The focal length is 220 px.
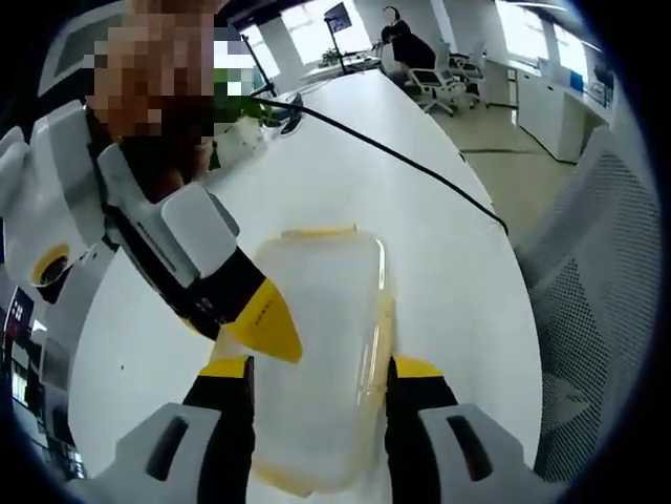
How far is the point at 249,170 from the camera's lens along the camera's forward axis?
20.37 inches

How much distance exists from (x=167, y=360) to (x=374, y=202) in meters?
0.380

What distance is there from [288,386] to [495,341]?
0.188m

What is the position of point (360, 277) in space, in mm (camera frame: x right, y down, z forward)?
(30, 23, 227)

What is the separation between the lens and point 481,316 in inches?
6.26

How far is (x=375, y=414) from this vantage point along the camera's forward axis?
5.53 inches

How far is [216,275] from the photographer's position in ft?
0.233

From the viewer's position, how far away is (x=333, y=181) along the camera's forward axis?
1.161 feet

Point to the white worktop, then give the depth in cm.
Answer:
[440, 231], 22.9 cm

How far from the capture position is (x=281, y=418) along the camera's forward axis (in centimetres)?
15.7

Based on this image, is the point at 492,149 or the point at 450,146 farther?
the point at 492,149

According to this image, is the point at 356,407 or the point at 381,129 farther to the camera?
the point at 381,129

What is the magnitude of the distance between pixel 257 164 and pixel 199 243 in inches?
21.03

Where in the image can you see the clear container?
(320, 347)

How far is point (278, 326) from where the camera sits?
9.2 centimetres

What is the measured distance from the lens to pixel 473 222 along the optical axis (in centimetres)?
22.1

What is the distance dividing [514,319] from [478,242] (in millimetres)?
95

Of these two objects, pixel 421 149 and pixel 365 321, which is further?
pixel 421 149

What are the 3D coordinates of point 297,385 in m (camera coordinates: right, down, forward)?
(-0.030, 0.118, 0.174)
